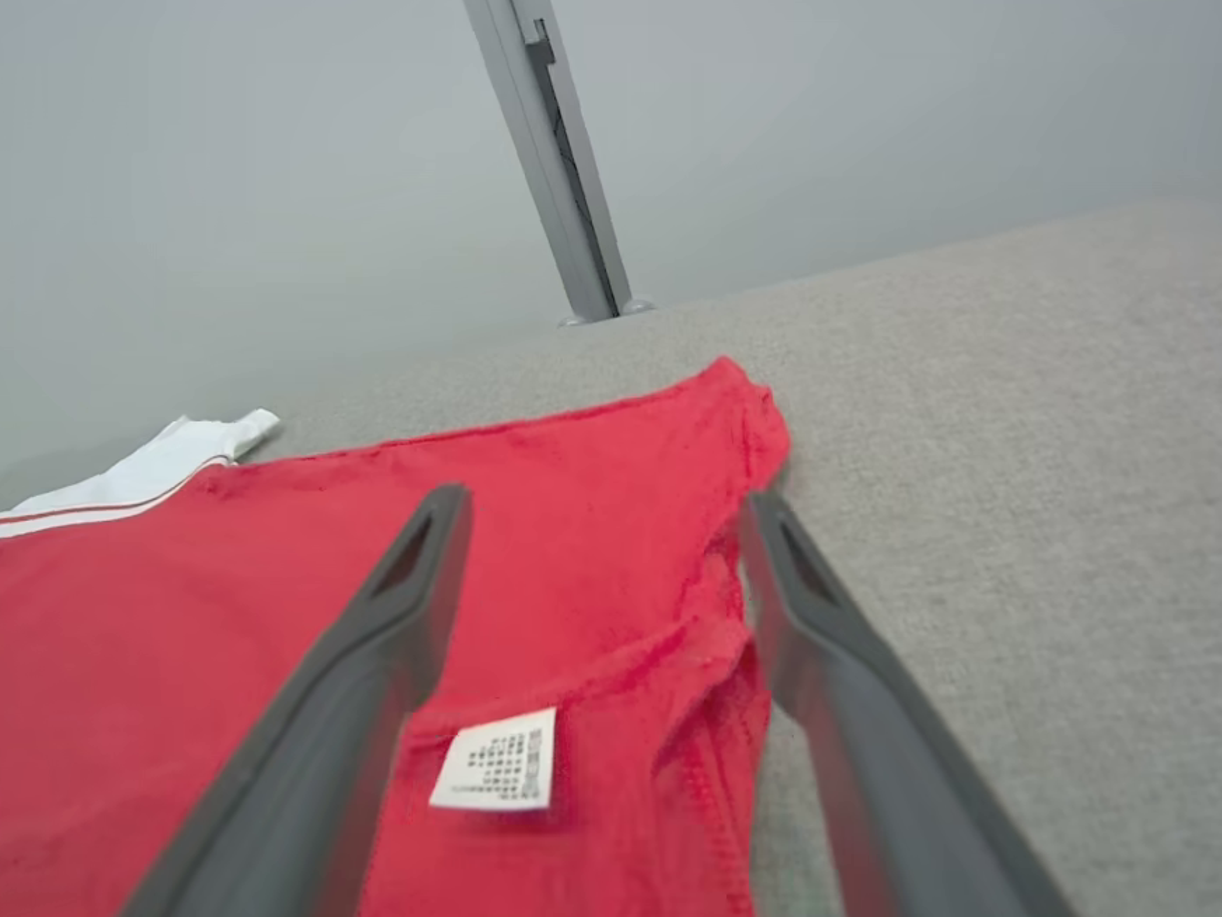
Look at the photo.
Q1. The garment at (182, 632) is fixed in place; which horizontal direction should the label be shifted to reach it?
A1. left

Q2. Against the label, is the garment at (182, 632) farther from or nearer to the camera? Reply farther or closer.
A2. farther

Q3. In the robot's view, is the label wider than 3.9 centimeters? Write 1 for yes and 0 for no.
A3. 0

